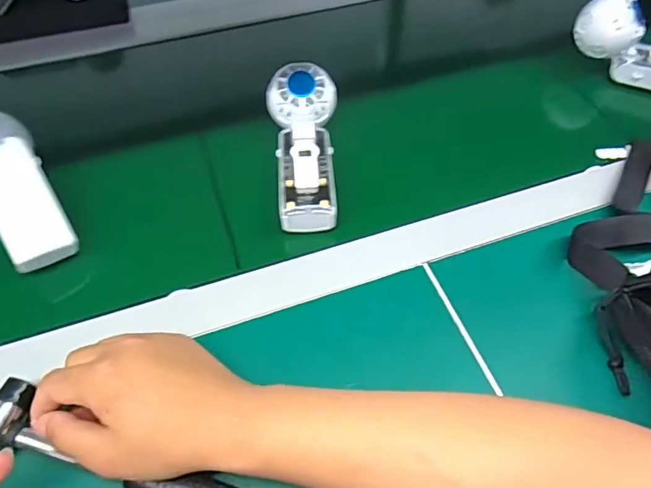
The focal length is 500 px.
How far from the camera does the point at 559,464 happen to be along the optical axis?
0.254 metres

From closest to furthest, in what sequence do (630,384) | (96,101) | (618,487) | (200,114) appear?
(618,487)
(630,384)
(96,101)
(200,114)

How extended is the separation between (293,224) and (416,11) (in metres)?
0.938

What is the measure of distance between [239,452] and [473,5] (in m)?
1.251

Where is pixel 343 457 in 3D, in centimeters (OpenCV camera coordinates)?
(1.0, 11.8, 27.3)

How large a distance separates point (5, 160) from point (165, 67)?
0.479 metres

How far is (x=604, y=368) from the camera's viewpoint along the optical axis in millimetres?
357

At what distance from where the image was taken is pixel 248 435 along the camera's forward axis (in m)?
0.279

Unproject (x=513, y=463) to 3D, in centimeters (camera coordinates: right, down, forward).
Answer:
(9.8, 11.4, 25.7)

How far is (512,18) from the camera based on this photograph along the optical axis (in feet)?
3.660

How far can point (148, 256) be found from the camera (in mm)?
453

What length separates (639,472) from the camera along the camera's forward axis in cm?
24.4

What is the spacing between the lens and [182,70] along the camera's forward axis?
84.3cm

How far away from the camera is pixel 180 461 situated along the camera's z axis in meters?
0.278

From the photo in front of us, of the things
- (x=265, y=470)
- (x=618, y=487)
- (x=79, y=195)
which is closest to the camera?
(x=618, y=487)

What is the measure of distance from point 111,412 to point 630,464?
0.274 meters

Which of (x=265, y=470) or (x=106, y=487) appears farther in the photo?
(x=106, y=487)

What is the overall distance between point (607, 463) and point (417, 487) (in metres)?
0.096

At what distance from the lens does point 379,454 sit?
27.1 centimetres

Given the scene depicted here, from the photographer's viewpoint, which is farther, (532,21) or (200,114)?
(532,21)

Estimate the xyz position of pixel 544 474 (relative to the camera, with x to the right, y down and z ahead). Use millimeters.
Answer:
(112, 117, 253)

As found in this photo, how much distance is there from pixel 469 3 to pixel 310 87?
978 mm

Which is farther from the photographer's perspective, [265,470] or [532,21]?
[532,21]
